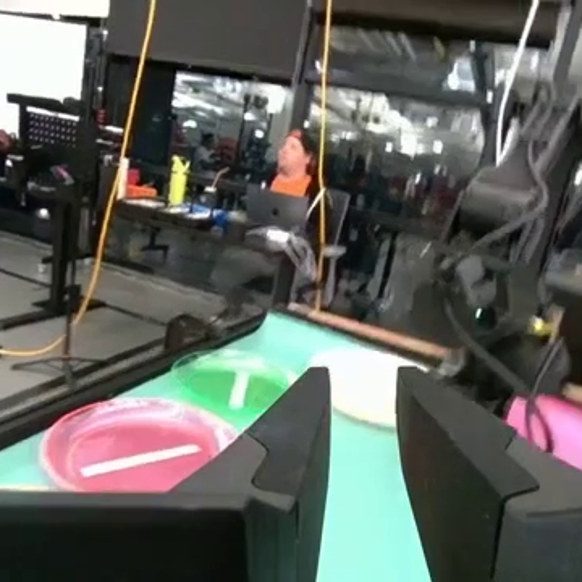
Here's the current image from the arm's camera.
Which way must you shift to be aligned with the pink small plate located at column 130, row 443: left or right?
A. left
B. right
A. left
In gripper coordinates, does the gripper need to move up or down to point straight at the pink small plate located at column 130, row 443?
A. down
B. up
A. down
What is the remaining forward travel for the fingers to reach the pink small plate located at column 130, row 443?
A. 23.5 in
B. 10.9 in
B. 10.9 in
